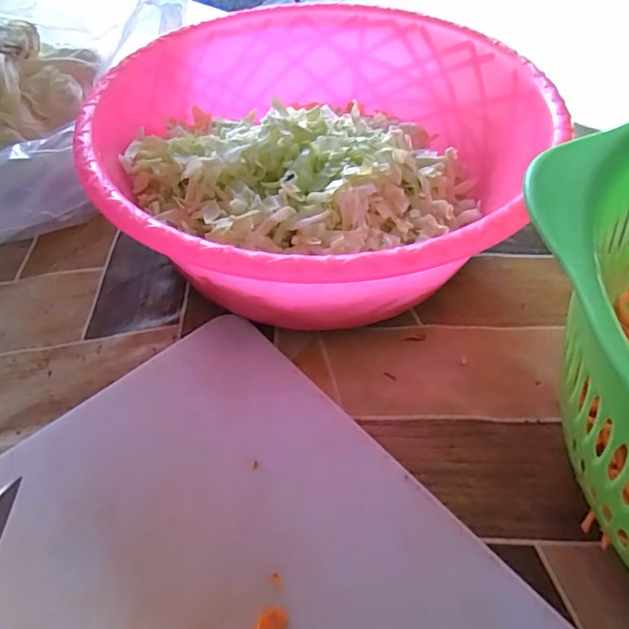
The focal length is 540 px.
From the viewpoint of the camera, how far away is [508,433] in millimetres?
254

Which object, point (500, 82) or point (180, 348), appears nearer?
point (180, 348)

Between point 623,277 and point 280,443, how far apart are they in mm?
170

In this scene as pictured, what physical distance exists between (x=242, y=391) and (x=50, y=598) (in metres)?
0.110

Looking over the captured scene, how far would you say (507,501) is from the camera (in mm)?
235

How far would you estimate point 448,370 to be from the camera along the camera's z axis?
0.274 m

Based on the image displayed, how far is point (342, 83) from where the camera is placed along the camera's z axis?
370mm

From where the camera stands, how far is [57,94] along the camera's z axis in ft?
1.065

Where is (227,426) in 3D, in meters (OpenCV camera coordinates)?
(-0.040, 0.051, 0.244)

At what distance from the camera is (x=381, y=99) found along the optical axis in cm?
37.0

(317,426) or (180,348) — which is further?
(180,348)

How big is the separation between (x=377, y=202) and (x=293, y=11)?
0.534 feet

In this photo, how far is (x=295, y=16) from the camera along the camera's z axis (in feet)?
1.136

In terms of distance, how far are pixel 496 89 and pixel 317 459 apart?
0.231 m

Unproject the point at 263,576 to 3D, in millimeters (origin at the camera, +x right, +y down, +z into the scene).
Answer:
(-19, 98, 207)

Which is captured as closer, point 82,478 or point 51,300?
point 82,478

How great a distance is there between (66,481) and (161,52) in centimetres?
25.1

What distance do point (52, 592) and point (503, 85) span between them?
330 mm

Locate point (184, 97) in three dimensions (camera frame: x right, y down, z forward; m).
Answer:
(-0.085, -0.143, 0.340)

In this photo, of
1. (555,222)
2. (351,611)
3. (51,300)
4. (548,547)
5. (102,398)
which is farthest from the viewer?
(51,300)

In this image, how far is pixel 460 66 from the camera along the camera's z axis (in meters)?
0.329

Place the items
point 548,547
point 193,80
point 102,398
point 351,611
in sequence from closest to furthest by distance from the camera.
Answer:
point 351,611 < point 548,547 < point 102,398 < point 193,80

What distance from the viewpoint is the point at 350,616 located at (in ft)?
0.657
